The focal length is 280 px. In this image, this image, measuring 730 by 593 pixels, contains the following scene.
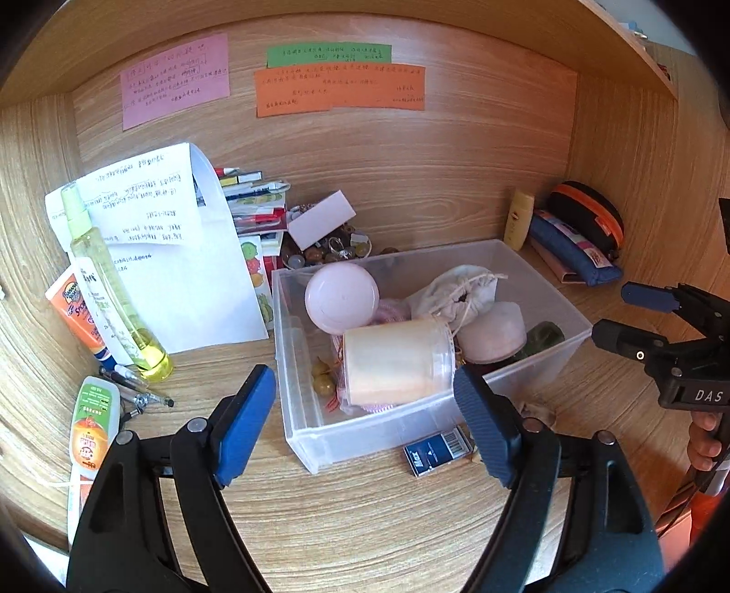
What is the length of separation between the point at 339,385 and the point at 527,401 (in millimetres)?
175

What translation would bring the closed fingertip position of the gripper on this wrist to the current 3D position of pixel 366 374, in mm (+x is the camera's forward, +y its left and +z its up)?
(34, 0, -13)

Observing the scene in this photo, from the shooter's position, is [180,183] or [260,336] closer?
[180,183]

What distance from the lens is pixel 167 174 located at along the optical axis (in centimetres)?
12.9

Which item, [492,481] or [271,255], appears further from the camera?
[271,255]

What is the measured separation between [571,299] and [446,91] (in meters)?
0.338

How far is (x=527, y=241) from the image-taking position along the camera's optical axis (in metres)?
0.447

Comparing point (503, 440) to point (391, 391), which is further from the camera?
point (391, 391)

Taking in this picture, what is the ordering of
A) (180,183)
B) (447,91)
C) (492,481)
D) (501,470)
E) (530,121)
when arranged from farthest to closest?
(530,121) > (447,91) > (492,481) > (180,183) > (501,470)

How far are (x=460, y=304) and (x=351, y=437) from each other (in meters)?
0.147

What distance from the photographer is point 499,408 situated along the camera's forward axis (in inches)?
3.03

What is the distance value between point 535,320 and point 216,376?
13.24 inches

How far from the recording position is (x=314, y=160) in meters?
0.314

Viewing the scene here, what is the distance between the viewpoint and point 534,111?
0.323m

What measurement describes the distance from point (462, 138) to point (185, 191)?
356 mm

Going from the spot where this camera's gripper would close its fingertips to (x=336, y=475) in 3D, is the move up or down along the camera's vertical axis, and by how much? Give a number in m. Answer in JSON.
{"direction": "down", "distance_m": 0.101}

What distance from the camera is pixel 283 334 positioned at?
194 mm

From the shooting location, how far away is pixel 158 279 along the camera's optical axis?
21.4cm

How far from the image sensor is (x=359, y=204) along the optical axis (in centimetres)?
36.4

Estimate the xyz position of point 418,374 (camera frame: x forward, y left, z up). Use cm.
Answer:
(16.3, -3.2, -4.8)

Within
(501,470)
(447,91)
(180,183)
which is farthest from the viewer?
(447,91)

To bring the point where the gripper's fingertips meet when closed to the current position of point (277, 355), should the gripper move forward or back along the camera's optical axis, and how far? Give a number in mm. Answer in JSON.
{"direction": "forward", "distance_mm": 43}

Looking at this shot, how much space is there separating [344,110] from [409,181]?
0.436ft

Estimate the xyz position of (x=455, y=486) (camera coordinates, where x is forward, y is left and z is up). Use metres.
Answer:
(0.167, -0.067, -0.143)

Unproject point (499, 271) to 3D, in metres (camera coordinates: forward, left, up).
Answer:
(0.308, -0.160, 0.028)

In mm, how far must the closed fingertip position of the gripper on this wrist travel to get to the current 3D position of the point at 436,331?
61

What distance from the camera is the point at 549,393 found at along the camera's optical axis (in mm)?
220
